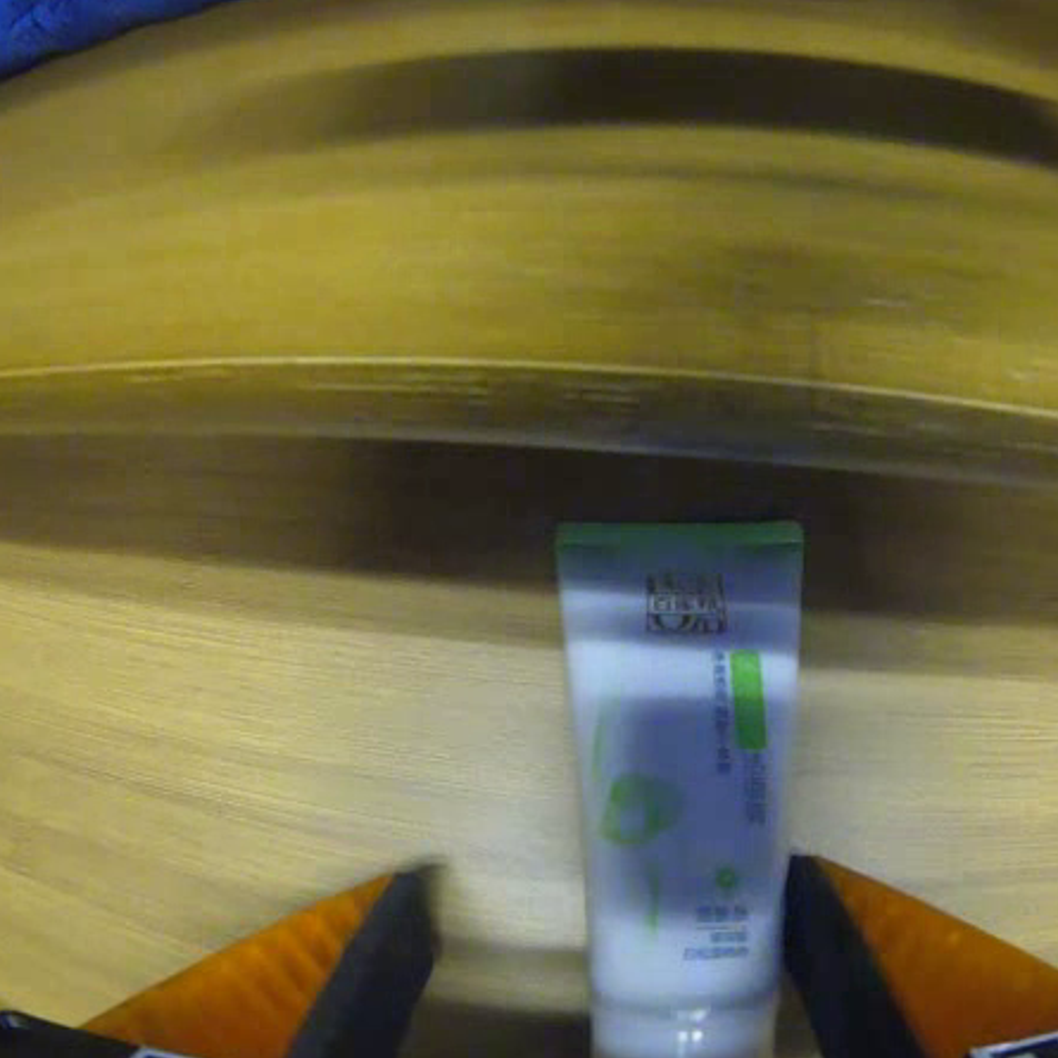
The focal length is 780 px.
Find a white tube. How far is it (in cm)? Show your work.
Position in the image: (681, 814)
Edge pixels: (584, 829), (784, 826)
Apparent size = sqrt((784 - 584)**2 + (829 - 826)**2) = 200 px
Actual size ~ 3.7 cm
Depth = focal length * actual size / apparent size = 780 * 3.7 / 200 = 14.4 cm
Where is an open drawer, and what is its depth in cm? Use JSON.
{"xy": [203, 719], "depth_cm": 16.5}
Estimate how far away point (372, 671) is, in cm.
16.8
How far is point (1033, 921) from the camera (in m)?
0.151
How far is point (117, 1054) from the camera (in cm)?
6.3
